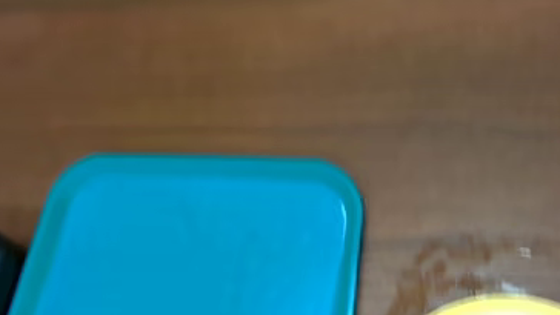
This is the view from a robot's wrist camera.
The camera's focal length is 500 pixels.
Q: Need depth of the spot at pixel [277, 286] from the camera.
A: The camera is 396 millimeters from the spot at pixel [277, 286].
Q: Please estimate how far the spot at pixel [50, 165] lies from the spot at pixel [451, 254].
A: Estimated: 407 millimeters.
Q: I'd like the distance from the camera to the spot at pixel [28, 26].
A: That's 645 millimeters.
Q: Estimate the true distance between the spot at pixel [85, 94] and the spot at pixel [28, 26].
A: approx 156 millimeters
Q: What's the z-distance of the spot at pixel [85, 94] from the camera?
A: Approximately 563 millimeters.
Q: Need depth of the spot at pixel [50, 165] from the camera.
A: Close to 532 millimeters.
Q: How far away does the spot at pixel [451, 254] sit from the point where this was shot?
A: Approximately 368 millimeters.
